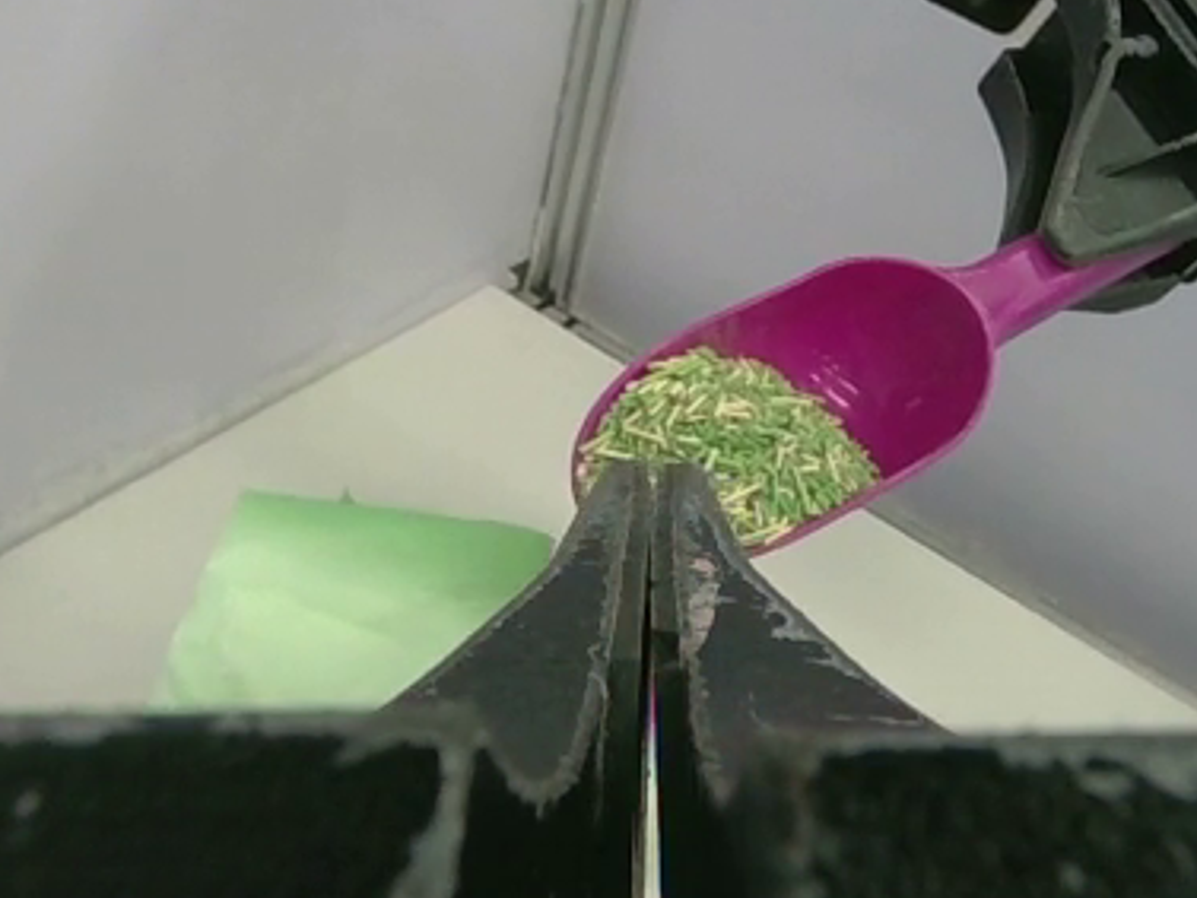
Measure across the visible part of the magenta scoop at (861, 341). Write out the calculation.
Actual span ≈ 5.8 cm
Edge pixels: (824, 266), (925, 468)
Span in the image = √((925 − 824)² + (468 − 266)²) = 226 px
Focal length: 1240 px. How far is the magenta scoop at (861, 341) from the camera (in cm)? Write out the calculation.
Depth = focal length × actual span / span in the image = 1240 × 5.8 / 226 = 31.8 cm
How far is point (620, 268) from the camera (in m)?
1.023
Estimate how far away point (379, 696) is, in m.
0.384
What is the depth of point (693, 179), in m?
0.947
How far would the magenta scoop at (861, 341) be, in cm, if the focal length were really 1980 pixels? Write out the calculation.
Depth = focal length × actual span / span in the image = 1980 × 5.8 / 226 = 50.8 cm
